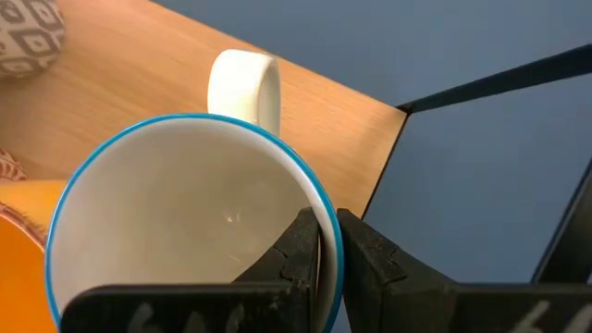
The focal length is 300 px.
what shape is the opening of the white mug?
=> the opening is round.
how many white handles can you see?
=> just one
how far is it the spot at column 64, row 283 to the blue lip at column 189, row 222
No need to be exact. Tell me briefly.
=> approx 4 cm
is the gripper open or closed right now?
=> it's closed, with the black fingers pinched together at the side of the white mug.
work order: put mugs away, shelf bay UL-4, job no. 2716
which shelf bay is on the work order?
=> UL-4
